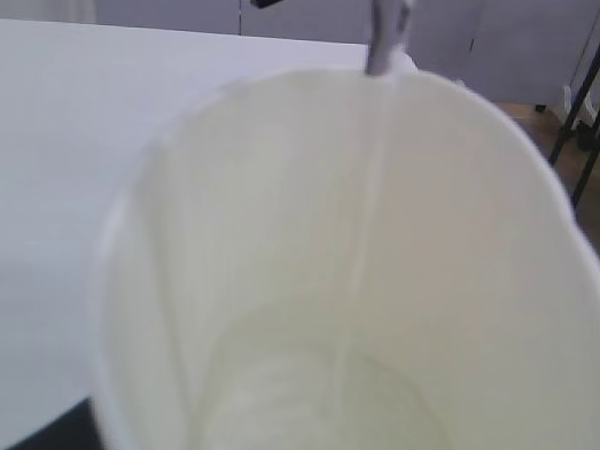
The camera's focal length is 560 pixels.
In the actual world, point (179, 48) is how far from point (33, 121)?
Roughly 6.3 inches.
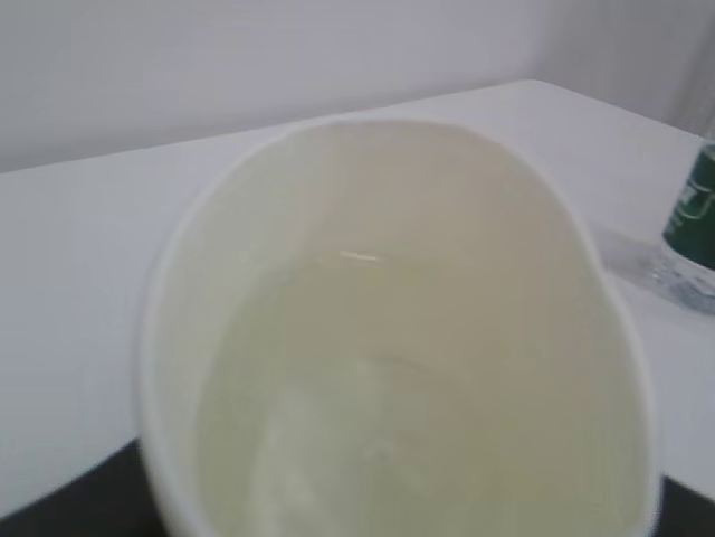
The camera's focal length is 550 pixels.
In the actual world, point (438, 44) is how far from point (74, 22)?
Roughly 13.0 inches.
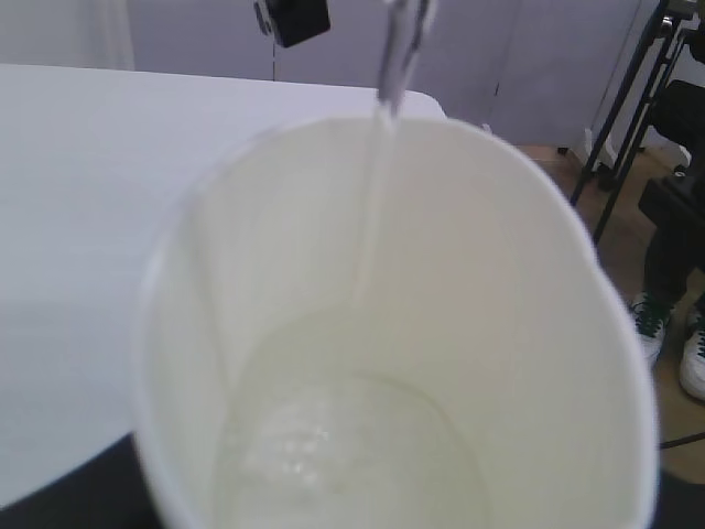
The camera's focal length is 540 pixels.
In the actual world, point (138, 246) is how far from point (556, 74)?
Roughly 70.2 inches.
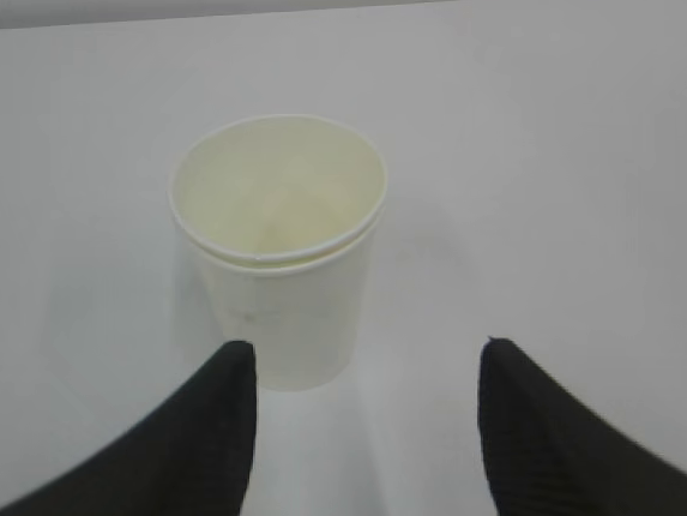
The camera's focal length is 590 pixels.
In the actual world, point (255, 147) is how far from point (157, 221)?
Roughly 4.1 inches.
